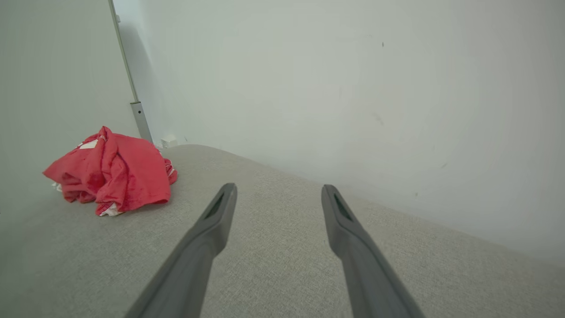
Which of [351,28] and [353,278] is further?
[351,28]

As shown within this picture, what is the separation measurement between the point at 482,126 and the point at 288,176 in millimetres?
399

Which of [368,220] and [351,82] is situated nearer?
[368,220]

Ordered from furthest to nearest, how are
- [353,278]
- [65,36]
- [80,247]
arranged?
[65,36] → [80,247] → [353,278]

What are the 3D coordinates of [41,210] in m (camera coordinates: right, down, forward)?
(-0.404, 0.058, 0.342)

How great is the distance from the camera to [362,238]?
7.5 centimetres

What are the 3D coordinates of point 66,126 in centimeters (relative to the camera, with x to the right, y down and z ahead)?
(-85.1, -19.5, 81.8)

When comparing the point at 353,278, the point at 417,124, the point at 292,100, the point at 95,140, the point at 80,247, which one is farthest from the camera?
the point at 292,100

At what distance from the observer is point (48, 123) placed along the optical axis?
0.769 m

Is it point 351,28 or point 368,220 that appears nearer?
point 368,220

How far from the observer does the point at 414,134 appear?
0.491 m

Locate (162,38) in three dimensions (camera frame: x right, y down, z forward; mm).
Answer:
(-501, -580, 884)

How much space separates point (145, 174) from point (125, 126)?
873mm

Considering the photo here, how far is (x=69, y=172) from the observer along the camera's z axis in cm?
32.9

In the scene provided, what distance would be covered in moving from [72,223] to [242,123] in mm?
593

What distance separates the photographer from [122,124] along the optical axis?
979 mm

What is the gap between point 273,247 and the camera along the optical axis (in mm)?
254

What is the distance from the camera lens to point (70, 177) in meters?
0.333

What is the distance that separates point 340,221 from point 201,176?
37.7cm

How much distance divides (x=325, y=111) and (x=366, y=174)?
21.2 cm

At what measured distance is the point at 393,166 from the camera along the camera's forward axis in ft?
1.799

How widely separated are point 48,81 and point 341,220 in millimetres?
1149

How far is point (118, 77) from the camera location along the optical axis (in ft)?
3.010
